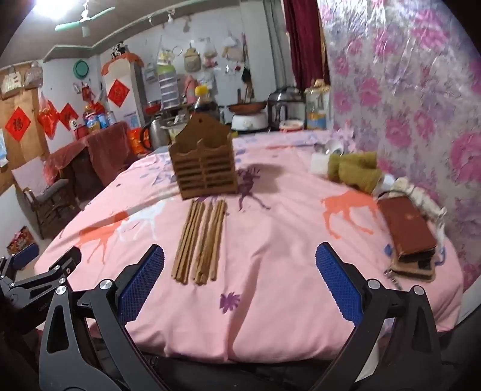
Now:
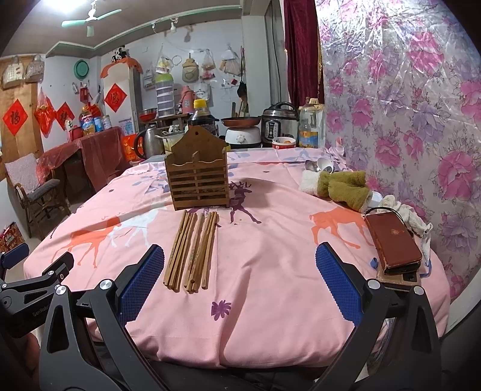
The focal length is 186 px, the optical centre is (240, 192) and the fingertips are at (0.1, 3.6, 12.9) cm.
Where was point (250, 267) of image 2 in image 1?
[260, 256]
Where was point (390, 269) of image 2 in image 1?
[405, 256]
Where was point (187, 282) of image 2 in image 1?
[195, 274]
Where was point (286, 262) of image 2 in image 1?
[298, 249]
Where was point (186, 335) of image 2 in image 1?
[194, 330]
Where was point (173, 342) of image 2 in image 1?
[181, 337]
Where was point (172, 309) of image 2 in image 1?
[180, 303]
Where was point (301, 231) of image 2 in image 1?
[312, 217]
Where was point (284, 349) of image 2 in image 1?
[295, 342]
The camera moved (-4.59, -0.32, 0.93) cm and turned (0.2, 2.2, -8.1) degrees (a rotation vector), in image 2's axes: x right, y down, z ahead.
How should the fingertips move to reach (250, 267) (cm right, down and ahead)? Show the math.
Same point in image 1: (260, 256)
Lens distortion: small
Without the rotation = (260, 256) rotated by (-0.2, -2.2, 8.1) degrees = (244, 258)
Shift in y = 258 − 267 = -9 px, too small to triangulate
Depth by eye ≈ 27.4 cm
Right of the camera ≈ 1.6 cm
Down from the camera ≈ 11.8 cm
From the fingertips = (right, down, depth) − fingertips = (1.6, 11.8, 27.4) − (0.1, 3.6, 12.9) = (1.5, 8.2, 14.5) cm
Would closing now pinch that exact spot? no
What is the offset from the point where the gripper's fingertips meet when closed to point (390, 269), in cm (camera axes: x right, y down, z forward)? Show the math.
Same point in image 1: (405, 256)
Lens distortion: too large to triangulate
Depth by eye ≈ 19.2 cm
Right of the camera ≈ 22.6 cm
Down from the camera ≈ 11.5 cm
From the fingertips = (right, down, depth) − fingertips = (22.6, 11.5, 19.2) − (0.1, 3.6, 12.9) = (22.5, 7.9, 6.3) cm
Would closing now pinch that exact spot? no
